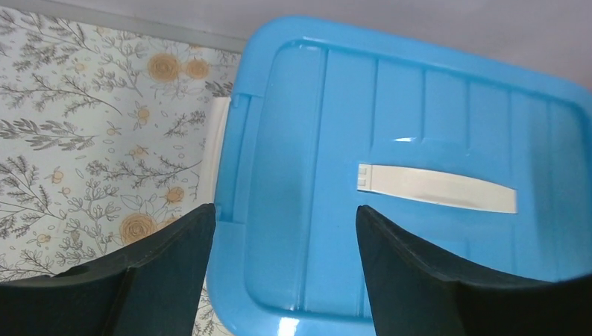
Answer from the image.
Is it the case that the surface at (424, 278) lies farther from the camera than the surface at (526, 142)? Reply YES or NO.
NO
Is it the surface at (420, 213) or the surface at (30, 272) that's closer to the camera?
Looks like the surface at (420, 213).
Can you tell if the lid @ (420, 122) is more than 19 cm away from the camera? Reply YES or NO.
YES
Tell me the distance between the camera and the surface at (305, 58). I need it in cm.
Roughly 24.0 cm from the viewpoint.
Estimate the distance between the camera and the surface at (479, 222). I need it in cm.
About 24.6 cm.
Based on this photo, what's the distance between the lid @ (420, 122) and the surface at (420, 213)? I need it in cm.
Estimated: 7.2 cm.
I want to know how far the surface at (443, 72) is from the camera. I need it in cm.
About 26.5 cm.
